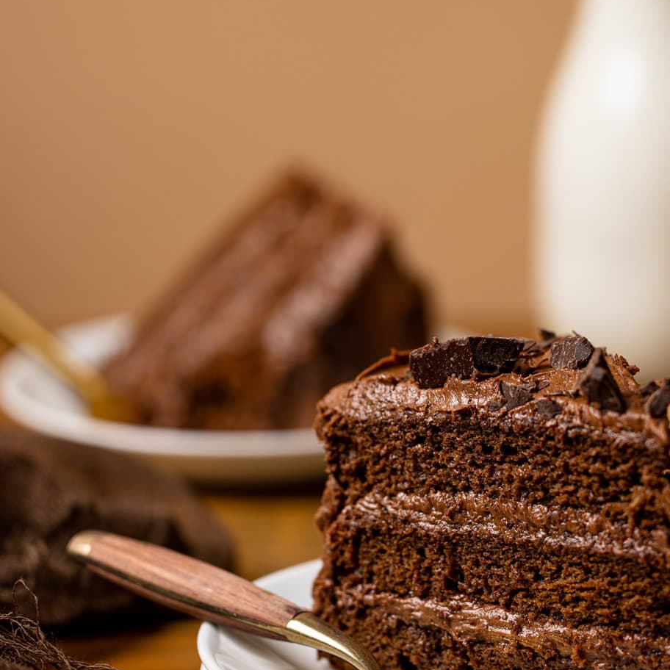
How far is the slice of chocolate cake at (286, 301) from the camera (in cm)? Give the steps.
Edges: (142, 423), (370, 211)
True size ≈ 10.9 cm
Apparent size = √((370 − 142)² + (423 − 211)²) = 311 px
Focal length ≈ 3550 px
Distance = focal length × true size ÷ apparent size = 3550 × 10.9 ÷ 311 = 124.4 cm
